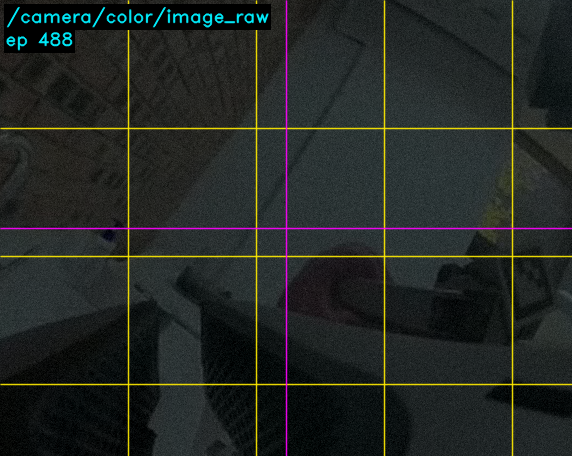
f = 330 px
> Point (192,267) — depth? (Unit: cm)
Roughly 151 cm
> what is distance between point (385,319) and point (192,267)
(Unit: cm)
Roughly 134 cm
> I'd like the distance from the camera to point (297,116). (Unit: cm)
Roughly 177 cm
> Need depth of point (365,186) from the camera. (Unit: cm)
Roughly 184 cm
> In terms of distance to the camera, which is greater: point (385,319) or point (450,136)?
Point (450,136)
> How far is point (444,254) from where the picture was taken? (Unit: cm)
Roughly 193 cm
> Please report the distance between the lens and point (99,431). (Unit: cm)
Roughly 8 cm
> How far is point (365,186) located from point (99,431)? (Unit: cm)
Roughly 185 cm
